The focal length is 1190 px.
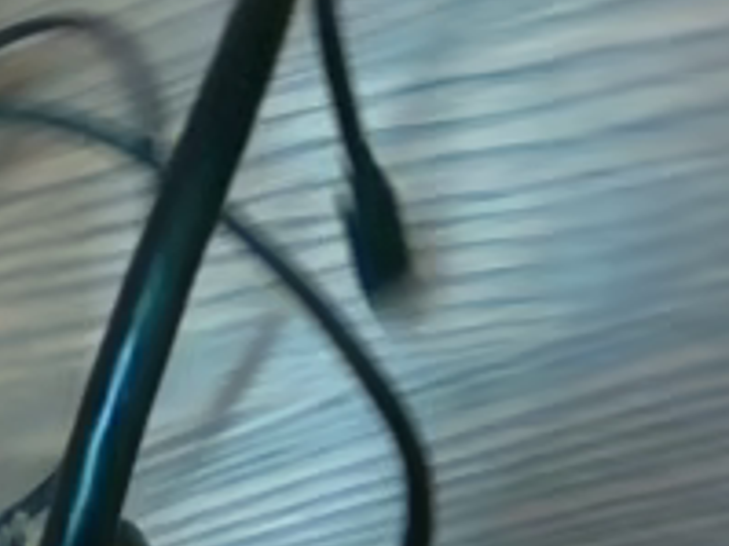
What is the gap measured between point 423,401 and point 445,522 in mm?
27

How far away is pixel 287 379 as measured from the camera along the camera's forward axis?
0.961 ft

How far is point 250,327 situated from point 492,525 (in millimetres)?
69

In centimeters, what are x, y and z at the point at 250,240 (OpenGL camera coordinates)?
(-2.8, 0.8, -29.5)

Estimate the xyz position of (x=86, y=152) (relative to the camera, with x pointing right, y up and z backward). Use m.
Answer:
(-0.071, 0.031, -0.299)

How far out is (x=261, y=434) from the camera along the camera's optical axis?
29.3cm

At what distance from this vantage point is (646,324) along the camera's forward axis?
0.939 ft

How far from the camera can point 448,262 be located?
0.290 meters

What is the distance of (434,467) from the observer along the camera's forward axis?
289 millimetres

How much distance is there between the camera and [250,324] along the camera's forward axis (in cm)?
29.4

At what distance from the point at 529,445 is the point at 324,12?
0.366ft

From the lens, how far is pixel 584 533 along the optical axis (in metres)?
0.286

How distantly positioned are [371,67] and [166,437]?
10.3 cm

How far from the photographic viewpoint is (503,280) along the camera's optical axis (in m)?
0.289

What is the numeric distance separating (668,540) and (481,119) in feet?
0.327

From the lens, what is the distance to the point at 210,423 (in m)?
0.294

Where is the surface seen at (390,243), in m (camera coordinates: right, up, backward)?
(0.005, 0.007, -0.292)

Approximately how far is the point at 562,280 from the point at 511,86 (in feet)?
0.151
